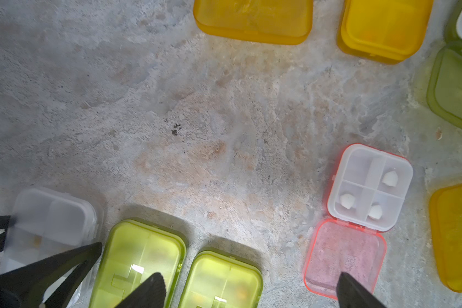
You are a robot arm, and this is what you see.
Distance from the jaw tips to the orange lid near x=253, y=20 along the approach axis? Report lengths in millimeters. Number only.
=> 138
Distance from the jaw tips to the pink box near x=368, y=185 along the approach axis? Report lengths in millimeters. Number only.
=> 94
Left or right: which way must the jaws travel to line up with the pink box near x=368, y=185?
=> right
